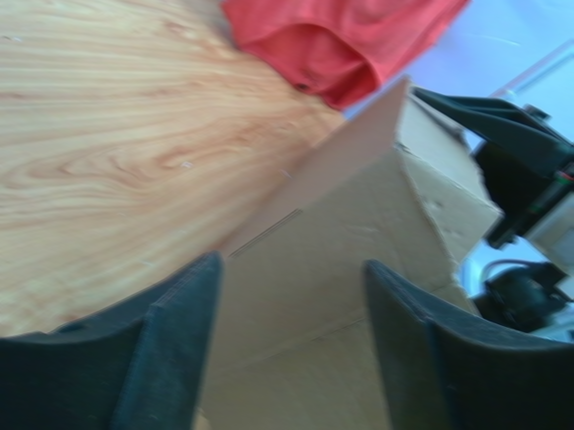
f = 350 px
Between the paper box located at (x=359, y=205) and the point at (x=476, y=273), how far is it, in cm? 75.9 cm
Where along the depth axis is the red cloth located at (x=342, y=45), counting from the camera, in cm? 60.4 cm
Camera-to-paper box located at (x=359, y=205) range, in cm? 15.5 cm
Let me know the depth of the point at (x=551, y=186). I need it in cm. 21.2 cm
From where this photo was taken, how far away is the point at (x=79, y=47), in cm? 32.6 cm
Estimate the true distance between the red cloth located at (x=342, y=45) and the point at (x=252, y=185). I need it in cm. 36.1 cm
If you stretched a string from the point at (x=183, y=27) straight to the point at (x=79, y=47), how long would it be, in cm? 20.4 cm
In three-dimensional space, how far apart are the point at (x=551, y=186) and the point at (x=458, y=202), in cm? 11.0 cm
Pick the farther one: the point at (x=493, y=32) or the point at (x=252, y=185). the point at (x=493, y=32)
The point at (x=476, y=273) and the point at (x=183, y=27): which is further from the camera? the point at (x=476, y=273)
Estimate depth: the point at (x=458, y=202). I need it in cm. 14.8 cm
